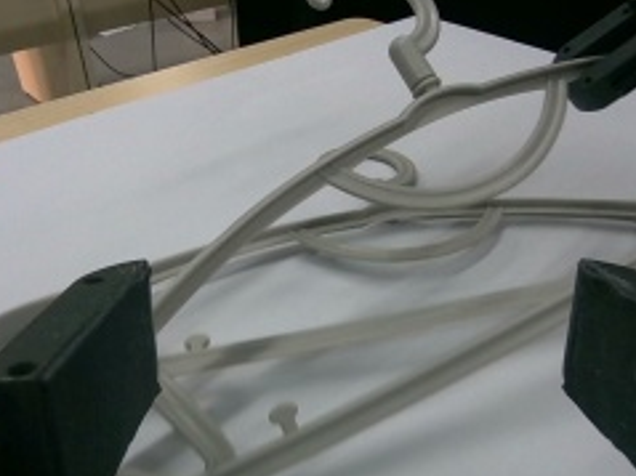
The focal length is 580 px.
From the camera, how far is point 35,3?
1.488 m

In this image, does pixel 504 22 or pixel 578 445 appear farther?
pixel 504 22

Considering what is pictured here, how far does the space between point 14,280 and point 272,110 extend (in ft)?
0.788

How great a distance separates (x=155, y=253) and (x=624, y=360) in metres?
0.262

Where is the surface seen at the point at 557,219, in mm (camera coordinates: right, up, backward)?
(142, 11, -343)

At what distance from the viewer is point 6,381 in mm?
65

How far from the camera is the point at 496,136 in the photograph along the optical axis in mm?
430

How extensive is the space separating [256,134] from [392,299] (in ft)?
0.637

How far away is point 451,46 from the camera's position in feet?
1.948

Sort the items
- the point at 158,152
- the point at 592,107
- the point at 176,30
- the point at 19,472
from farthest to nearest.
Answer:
the point at 176,30 → the point at 158,152 → the point at 592,107 → the point at 19,472

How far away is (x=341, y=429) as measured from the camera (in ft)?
0.715

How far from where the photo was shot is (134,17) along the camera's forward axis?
5.500 ft

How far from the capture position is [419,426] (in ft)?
0.741

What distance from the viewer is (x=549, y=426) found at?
227 millimetres

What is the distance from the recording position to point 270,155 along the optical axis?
403mm

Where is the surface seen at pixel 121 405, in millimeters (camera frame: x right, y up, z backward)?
(-29, -25, -85)

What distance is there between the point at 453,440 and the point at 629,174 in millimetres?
260

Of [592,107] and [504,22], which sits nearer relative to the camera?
[592,107]

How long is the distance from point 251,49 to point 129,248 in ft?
1.238

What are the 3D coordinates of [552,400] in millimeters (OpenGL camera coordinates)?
(97, -67, -237)

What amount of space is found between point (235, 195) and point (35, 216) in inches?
4.61

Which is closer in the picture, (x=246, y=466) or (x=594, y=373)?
(x=594, y=373)

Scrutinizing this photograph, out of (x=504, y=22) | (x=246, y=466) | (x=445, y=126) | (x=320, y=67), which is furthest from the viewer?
(x=504, y=22)
